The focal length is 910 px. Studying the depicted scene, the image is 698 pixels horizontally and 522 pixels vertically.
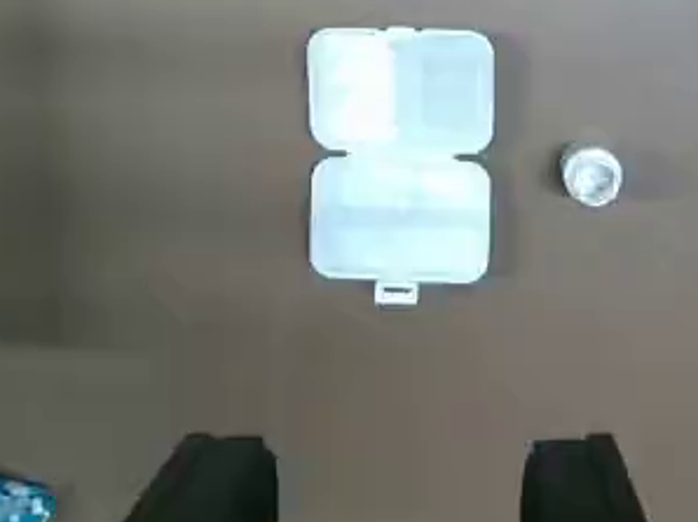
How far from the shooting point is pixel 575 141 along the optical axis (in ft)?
1.779

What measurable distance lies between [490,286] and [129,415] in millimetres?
263

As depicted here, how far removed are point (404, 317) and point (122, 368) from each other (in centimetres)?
19.4

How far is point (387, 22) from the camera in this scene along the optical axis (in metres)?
0.538

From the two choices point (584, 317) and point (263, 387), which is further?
point (263, 387)

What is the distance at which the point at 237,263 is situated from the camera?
0.601m

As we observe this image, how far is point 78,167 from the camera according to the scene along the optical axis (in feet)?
1.963

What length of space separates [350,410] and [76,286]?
0.651ft

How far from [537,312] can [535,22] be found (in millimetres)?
184

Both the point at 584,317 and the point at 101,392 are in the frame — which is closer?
the point at 584,317

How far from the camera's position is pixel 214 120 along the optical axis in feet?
1.886

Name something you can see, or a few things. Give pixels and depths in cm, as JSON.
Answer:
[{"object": "medicine box", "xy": [401, 155], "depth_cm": 54.8}, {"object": "bottle", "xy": [589, 174], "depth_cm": 51.4}]

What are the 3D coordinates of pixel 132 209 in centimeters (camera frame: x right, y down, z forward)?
(-13.7, -3.4, 60.2)

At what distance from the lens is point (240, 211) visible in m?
0.590

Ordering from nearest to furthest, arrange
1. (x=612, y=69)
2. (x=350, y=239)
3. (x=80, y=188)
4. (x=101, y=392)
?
1. (x=612, y=69)
2. (x=350, y=239)
3. (x=80, y=188)
4. (x=101, y=392)

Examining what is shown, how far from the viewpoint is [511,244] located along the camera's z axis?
1.863 ft

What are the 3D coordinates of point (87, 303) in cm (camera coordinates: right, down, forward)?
(-17.0, 2.6, 62.7)

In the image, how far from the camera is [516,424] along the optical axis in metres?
0.605
